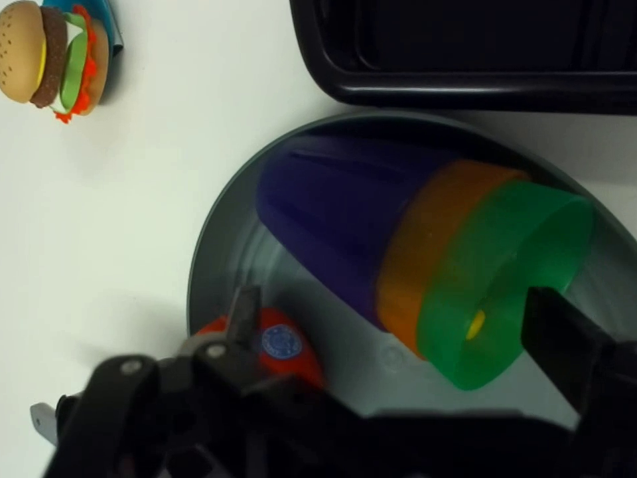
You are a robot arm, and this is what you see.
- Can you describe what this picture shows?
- A robot gripper is over a grey plate holding nested purple, orange and green cups and a red object with a blue sticker, with a toy burger and a black tray nearby on a white surface.
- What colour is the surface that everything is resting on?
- White
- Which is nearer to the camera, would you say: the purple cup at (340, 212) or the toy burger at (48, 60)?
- The purple cup.
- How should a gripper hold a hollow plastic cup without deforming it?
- Gently, around its outer sides
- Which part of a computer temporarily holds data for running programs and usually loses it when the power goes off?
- RAM
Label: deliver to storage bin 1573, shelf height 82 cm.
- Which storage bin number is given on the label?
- 1573
